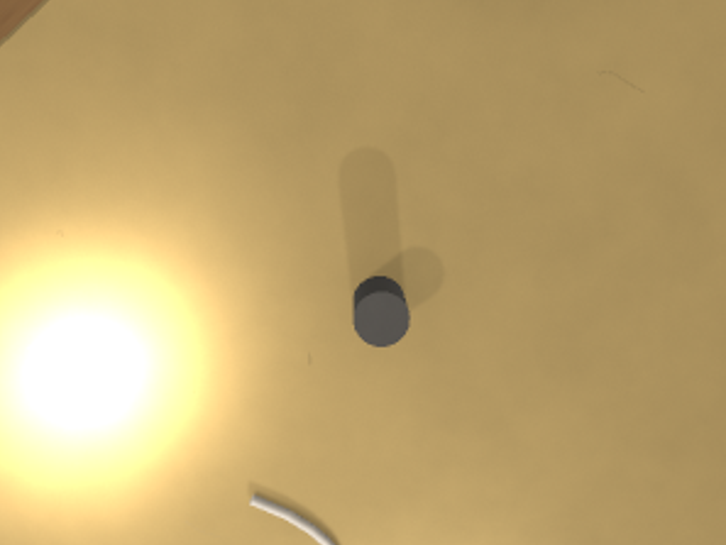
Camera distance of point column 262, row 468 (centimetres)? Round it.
approx. 36 centimeters
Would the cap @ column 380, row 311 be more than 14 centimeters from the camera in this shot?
yes
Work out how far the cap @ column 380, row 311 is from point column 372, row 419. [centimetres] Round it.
approx. 6 centimeters
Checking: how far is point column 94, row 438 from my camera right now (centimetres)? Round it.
approx. 36 centimeters
